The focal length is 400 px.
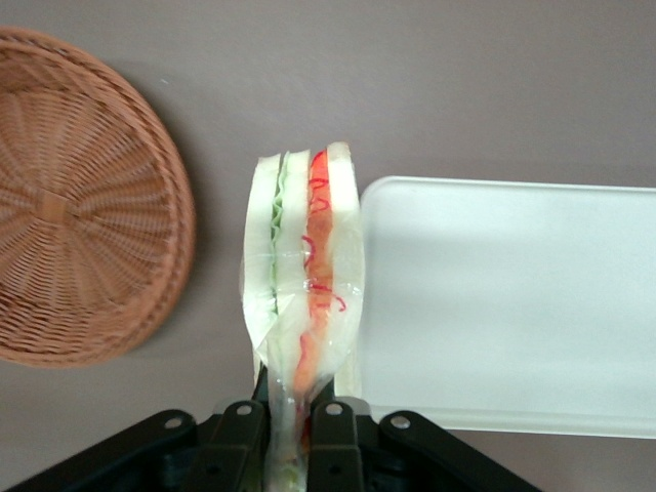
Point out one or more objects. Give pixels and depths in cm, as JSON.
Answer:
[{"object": "tray", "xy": [511, 297], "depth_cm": 40.2}, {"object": "basket", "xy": [77, 200], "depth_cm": 37.6}, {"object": "sandwich", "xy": [304, 273], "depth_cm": 14.6}]

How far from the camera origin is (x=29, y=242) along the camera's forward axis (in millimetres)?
387

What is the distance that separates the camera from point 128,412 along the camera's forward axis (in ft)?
1.456

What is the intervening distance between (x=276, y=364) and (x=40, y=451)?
0.493m

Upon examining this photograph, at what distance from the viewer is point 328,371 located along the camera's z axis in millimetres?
134

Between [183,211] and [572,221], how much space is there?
1.188 feet

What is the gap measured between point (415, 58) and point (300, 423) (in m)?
0.339

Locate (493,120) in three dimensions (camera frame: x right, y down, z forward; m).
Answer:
(0.151, -0.122, 0.368)

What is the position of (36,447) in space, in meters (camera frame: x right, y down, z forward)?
(-0.339, 0.226, 0.456)

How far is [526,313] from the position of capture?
40.6 centimetres

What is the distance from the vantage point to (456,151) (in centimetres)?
37.5

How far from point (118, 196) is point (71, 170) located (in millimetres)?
48

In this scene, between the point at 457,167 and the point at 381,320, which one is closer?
the point at 457,167

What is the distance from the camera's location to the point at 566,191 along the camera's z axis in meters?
0.379

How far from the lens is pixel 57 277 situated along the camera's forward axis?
0.395 metres

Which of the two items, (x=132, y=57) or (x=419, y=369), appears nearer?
(x=132, y=57)

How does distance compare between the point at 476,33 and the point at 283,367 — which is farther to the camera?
the point at 476,33

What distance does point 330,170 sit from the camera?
17.3cm
